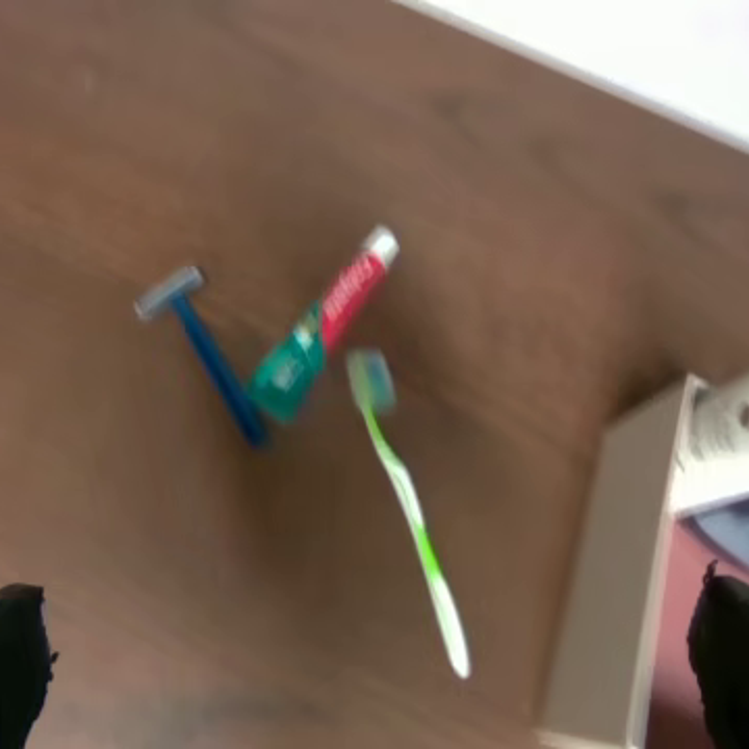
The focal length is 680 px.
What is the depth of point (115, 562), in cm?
35.6
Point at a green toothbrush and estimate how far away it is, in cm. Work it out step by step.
Pixel: (367, 367)
Endpoints: (362, 351), (452, 667)
Size in the image = √((452 − 362)² + (667 − 351)²) = 329 px
Real size ≈ 18.8 cm
Distance = focal length × real size ÷ size in the image = 680 × 18.8 ÷ 329 = 38.9 cm
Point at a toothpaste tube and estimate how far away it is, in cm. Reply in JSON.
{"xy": [290, 371], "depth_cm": 40.6}
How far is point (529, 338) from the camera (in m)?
0.462
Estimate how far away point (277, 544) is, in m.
0.376
